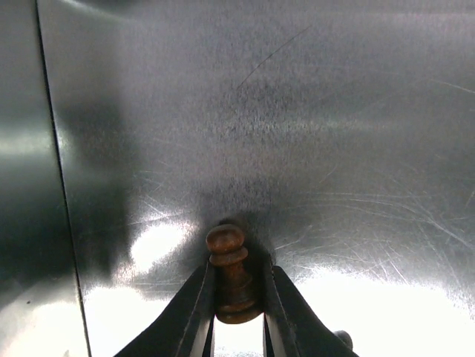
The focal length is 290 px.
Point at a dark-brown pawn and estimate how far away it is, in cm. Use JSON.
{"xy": [236, 301], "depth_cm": 8.7}
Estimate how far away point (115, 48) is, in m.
0.09
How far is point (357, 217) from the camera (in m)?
0.09
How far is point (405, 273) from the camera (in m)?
0.10
